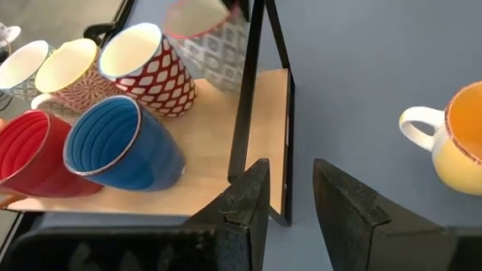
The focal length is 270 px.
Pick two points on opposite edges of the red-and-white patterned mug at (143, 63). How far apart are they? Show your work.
True size ≈ 12.3 cm
Endpoints: (116, 36), (188, 108)
Size in the image = √((188 − 116)² + (108 − 36)²) = 102 px
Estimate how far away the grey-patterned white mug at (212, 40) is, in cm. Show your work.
True size ≈ 7.5 cm
Endpoints: (193, 61), (240, 10)
Size in the image = √((240 − 193)² + (61 − 10)²) = 69 px
Distance from the camera = focal length × true size / size in the image = 270 × 7.5 / 69 = 29.3 cm
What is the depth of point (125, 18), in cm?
62.9
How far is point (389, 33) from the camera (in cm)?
41.7
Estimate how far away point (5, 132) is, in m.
0.299
